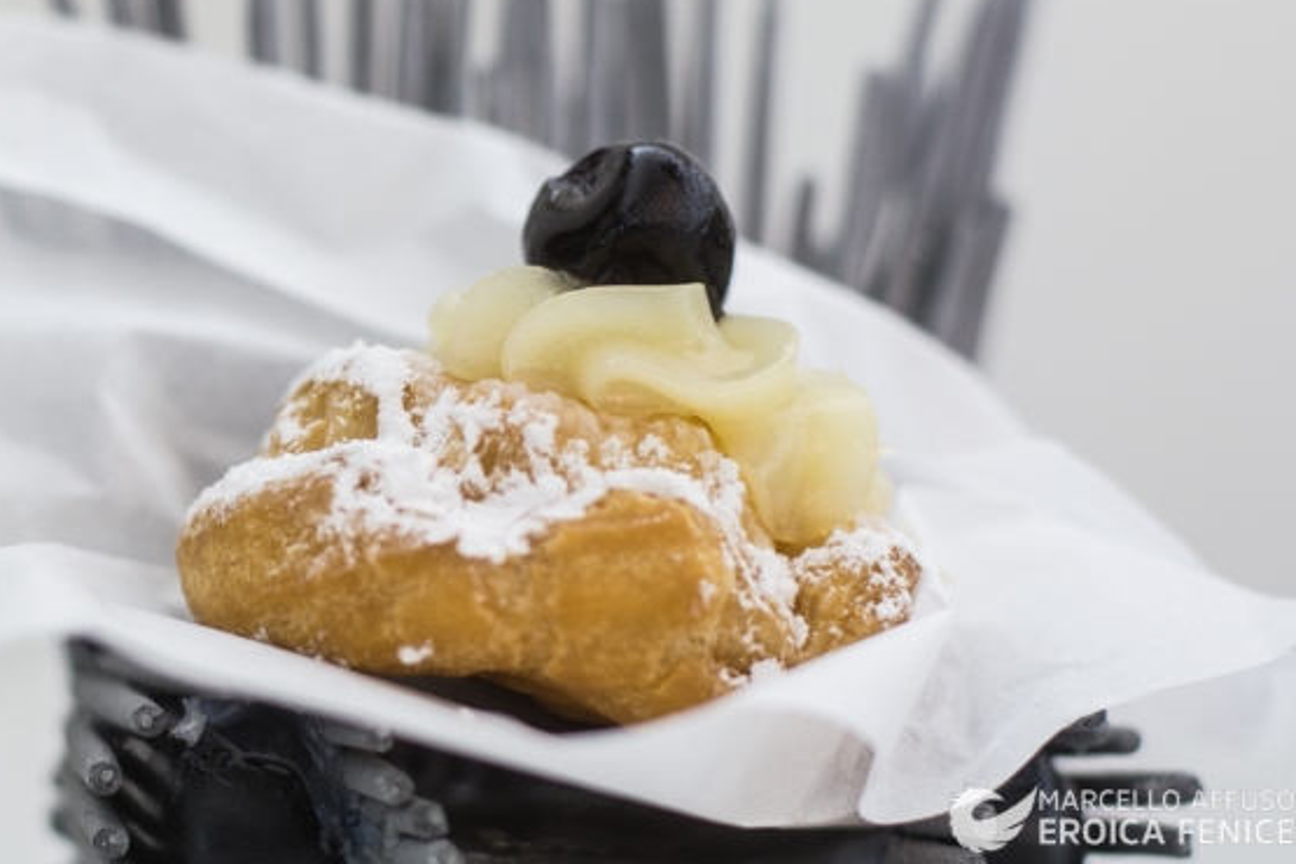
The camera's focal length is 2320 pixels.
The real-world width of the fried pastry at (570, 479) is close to 2.8 inches.
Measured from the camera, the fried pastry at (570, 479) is 8.9 inches away.
